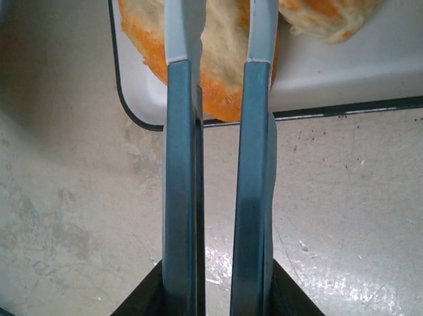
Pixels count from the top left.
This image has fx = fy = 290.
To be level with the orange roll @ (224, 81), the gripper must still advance 10.9 cm.
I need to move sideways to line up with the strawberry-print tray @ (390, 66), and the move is 10.4 cm right.
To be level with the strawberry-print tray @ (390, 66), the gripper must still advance 11.6 cm.
